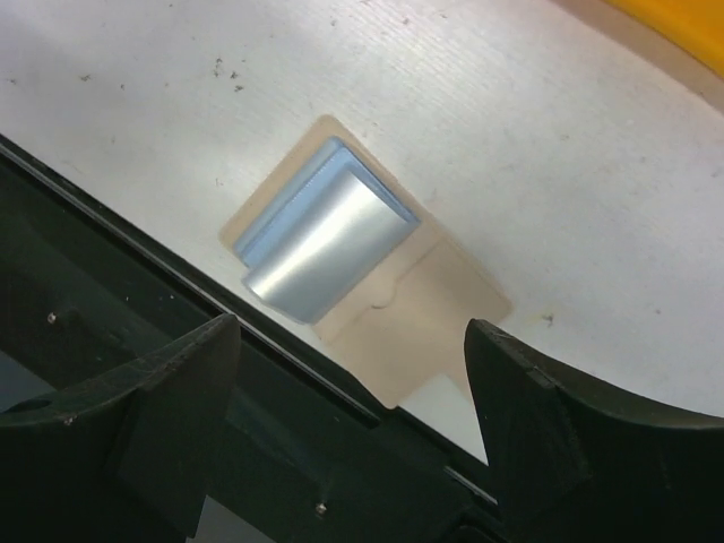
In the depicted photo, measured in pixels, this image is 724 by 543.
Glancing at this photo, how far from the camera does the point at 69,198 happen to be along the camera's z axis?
298 millimetres

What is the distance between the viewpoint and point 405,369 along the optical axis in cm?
29.2

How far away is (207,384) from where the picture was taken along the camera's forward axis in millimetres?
117

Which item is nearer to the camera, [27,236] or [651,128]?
[651,128]

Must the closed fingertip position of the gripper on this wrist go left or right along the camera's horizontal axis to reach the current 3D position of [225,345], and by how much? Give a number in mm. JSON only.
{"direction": "left", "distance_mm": 37}

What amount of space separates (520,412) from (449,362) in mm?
192

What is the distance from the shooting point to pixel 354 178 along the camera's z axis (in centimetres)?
26.3

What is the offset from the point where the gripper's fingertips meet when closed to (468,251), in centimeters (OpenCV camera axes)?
(6.8, -3.0, 11.6)

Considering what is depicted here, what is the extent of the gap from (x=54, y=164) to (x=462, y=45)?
26.6 cm

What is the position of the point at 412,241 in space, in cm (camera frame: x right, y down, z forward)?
(3.2, -1.7, 26.9)

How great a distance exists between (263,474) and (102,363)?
145mm

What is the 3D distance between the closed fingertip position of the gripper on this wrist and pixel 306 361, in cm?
16.7

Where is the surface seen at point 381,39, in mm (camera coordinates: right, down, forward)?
(12, -126, 241)

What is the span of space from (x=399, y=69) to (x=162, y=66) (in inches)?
5.56

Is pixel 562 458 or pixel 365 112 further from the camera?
pixel 365 112

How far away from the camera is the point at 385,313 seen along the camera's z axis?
0.931 feet

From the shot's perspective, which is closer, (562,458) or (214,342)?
(562,458)

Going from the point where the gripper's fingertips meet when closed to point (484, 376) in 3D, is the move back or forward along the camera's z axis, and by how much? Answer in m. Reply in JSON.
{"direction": "back", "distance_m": 0.025}

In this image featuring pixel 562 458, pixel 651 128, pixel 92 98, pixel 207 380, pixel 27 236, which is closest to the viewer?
pixel 562 458

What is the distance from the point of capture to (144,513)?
0.083m

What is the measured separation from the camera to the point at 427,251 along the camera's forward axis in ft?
0.882

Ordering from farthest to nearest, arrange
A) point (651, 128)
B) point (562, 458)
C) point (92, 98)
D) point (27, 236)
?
point (27, 236) → point (92, 98) → point (651, 128) → point (562, 458)

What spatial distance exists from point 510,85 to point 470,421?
0.208 m

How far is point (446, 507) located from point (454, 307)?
0.154 m

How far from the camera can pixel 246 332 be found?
30.7 centimetres

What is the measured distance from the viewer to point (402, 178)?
0.851 feet

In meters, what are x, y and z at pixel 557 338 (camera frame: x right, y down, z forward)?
(0.121, 0.042, 0.271)
